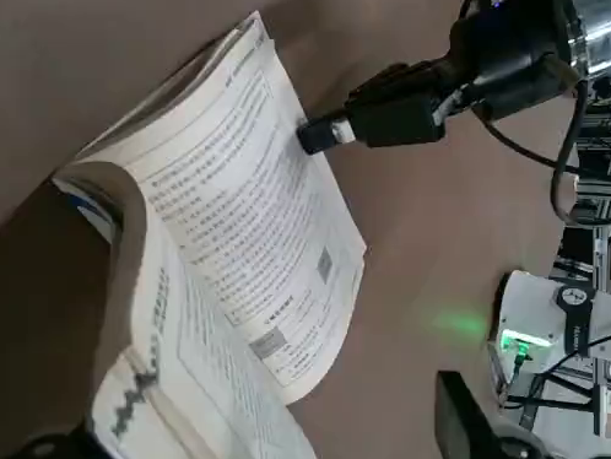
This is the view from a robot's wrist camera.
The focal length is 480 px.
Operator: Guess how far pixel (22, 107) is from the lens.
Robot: It's about 0.219 meters away.
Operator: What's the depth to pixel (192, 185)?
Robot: That's 0.262 meters.
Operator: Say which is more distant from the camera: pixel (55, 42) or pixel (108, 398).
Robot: Pixel (55, 42) is the more distant one.
